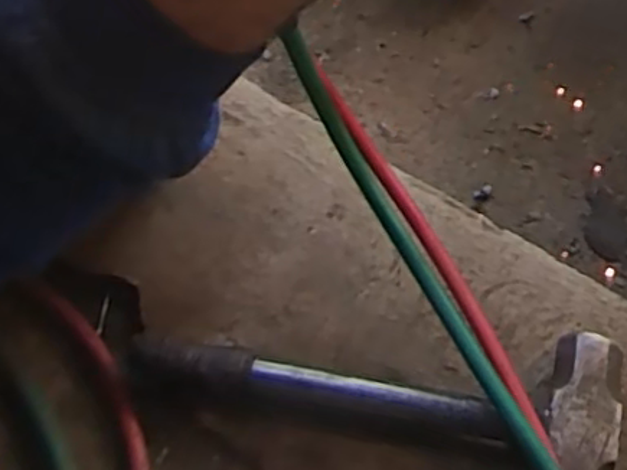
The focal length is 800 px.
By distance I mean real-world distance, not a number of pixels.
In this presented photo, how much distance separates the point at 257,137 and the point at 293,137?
3.2 cm

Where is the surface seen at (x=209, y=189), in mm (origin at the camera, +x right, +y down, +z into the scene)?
(-84, -40, 714)

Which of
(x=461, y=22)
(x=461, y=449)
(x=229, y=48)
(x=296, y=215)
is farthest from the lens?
(x=461, y=22)

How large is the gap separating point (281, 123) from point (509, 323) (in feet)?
0.911

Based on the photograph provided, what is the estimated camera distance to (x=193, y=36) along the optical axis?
0.236 meters

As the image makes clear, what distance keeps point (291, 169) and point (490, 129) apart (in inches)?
9.40

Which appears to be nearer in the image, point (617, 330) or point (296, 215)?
point (617, 330)

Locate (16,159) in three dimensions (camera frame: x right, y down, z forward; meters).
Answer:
(-0.085, -0.023, 0.258)

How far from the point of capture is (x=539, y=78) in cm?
84.5

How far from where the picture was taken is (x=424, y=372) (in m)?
0.586

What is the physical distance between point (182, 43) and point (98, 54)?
22 mm

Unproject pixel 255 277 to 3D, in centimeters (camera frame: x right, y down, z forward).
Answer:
(-4.2, 3.2, 65.8)

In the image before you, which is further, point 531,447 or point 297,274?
point 297,274

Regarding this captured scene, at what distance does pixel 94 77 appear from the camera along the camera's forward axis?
23.8cm

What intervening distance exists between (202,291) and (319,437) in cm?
15.3

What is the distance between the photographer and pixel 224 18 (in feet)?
0.749

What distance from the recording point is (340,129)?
55.3 centimetres

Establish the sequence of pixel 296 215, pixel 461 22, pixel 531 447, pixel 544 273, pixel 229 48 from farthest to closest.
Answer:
pixel 461 22 > pixel 296 215 > pixel 544 273 > pixel 531 447 > pixel 229 48

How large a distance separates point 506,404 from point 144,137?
32.7 cm

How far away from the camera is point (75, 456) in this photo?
2.108 feet

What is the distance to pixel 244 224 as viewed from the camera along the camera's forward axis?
68.8 centimetres

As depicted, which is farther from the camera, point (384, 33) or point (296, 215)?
point (384, 33)

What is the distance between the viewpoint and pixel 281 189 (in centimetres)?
69.8
